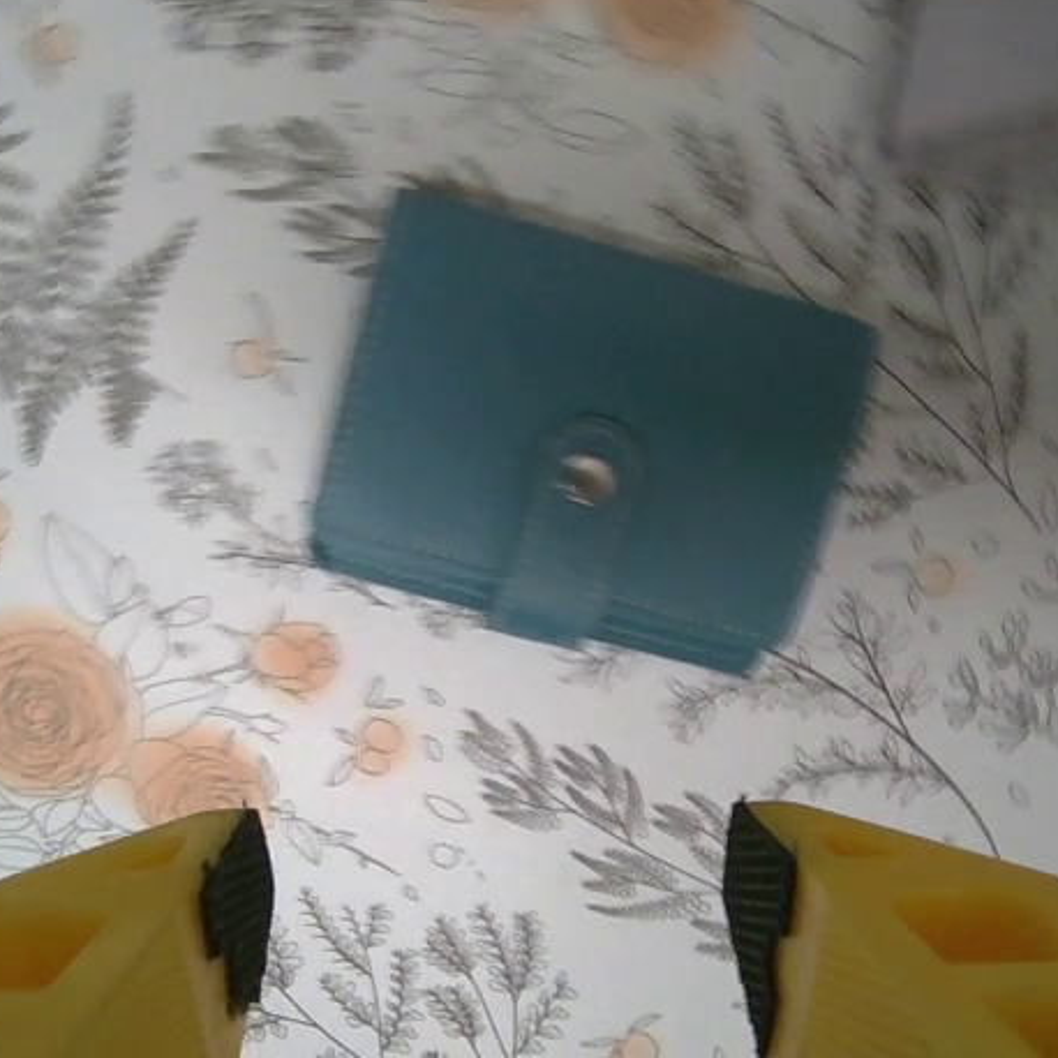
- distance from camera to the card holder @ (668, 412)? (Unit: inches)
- 7.2 inches
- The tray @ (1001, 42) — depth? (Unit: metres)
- 0.176 metres
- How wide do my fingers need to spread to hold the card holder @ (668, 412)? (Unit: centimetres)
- 10.1 centimetres
